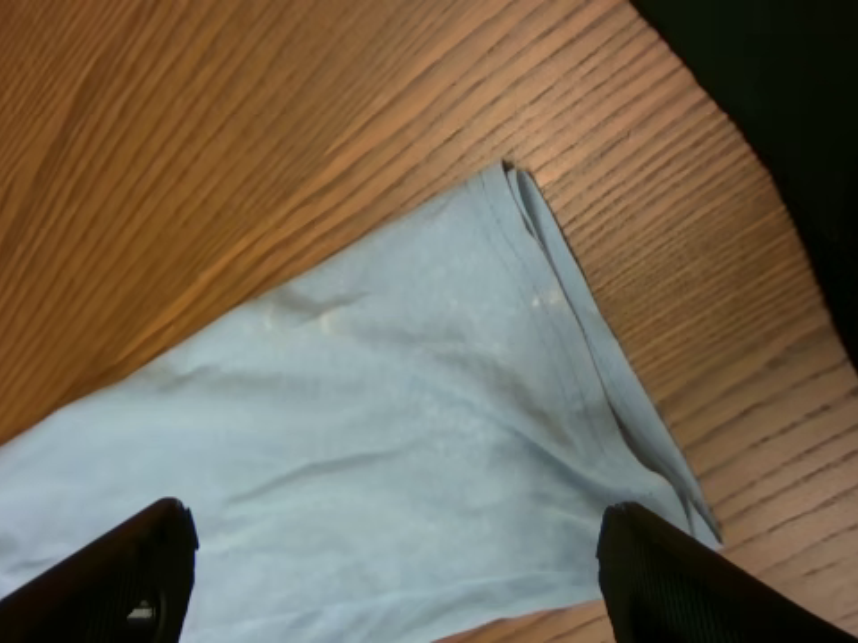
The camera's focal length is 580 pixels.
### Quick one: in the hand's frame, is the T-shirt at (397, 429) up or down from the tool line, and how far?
8.4 cm down

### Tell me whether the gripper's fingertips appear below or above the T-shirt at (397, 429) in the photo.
below

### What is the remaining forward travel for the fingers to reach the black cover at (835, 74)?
12.8 cm

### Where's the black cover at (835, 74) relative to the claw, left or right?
right

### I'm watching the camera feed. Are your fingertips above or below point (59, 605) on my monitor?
above

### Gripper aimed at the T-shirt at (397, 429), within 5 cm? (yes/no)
no

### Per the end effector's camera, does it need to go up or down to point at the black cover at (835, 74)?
up

